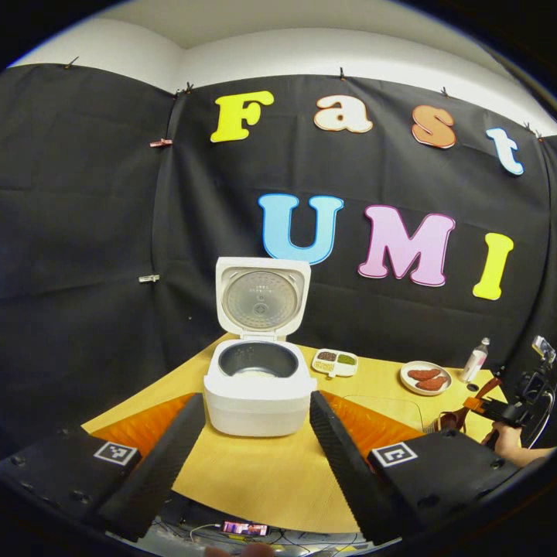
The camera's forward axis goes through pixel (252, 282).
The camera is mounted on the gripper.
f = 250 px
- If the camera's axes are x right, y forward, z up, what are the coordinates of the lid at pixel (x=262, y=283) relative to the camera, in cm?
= (2.1, 63.5, 0.0)
